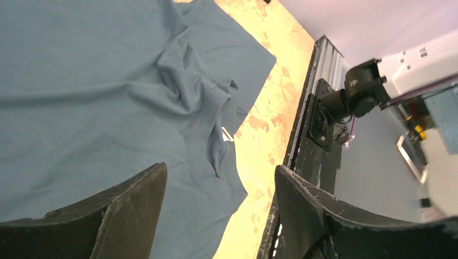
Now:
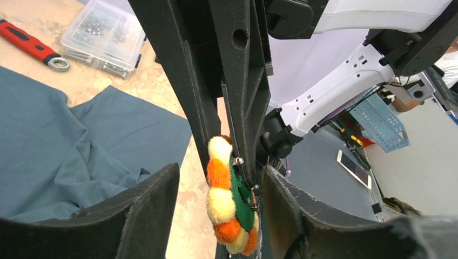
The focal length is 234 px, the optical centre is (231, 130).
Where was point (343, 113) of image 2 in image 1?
[415, 100]
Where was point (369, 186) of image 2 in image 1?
[421, 181]
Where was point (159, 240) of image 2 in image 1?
on the gripper
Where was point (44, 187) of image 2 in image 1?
[147, 67]
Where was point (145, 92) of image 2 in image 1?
[236, 12]
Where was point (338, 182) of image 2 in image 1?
[393, 165]
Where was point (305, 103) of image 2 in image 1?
[415, 57]
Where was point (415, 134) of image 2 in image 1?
out of view
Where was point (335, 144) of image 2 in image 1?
[398, 128]
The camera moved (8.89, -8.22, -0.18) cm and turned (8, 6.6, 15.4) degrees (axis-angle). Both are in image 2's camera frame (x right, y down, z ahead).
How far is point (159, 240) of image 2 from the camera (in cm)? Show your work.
Same point in image 1: it moves with the camera, so can't triangulate
Estimated depth ~ 10.5 cm
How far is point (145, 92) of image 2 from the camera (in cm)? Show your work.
Same point in image 1: (236, 12)
Lens distortion: small
With the camera's turn undone = (236, 12) rotated by (-8, -6.6, -15.4) degrees = (184, 55)
Shift in x = 184 - 145 = 39 px
Pixels from centre = 184 - 231 = -47 px
Depth = (focal length * move right - pixels from centre * move ahead) / shift = (234 * 8.89 - (-47) * (-0.18)) / 39 = (2080.26 - 8.46) / 39 = 2071.8 / 39 = 53.1 cm
